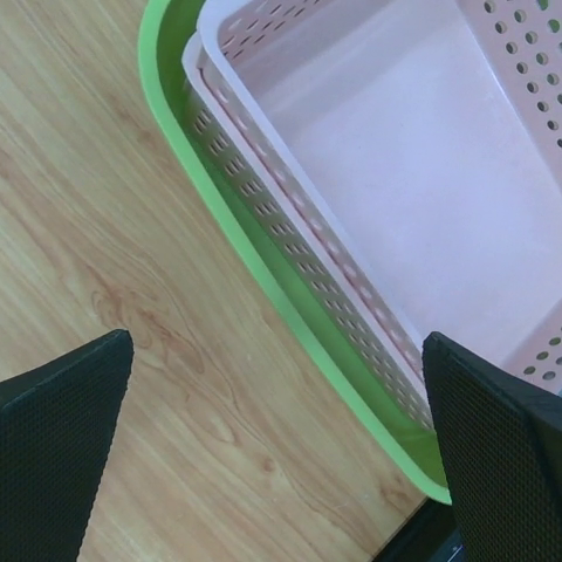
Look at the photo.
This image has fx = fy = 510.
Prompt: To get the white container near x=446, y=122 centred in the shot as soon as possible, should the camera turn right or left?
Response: right

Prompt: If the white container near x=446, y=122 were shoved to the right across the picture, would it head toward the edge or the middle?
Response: the edge

